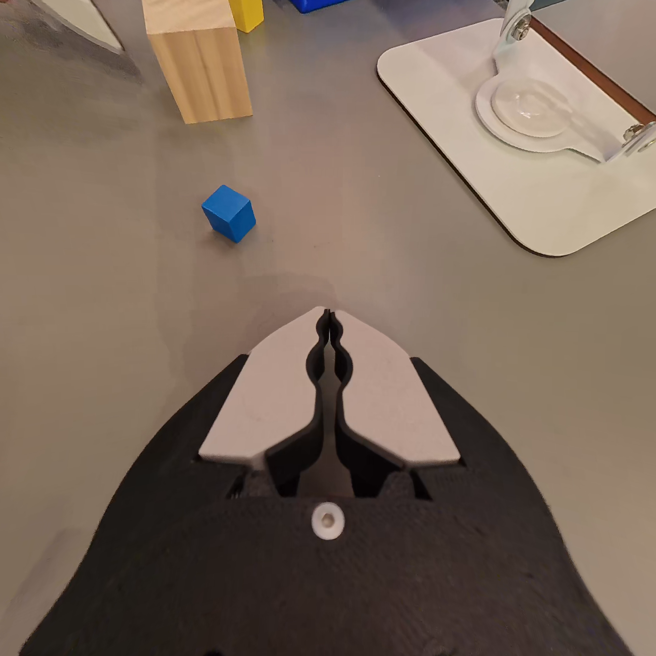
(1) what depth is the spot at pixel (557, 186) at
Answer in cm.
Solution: Estimated at 20.1 cm.
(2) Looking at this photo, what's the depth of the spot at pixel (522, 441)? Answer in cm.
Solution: About 14.8 cm.
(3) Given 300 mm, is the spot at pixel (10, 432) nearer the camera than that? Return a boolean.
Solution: true
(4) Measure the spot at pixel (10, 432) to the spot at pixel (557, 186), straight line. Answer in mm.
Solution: Approximately 365 mm.
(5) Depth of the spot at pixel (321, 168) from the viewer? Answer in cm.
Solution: About 19.9 cm from the camera.
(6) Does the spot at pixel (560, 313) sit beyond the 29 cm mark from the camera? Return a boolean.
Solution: false
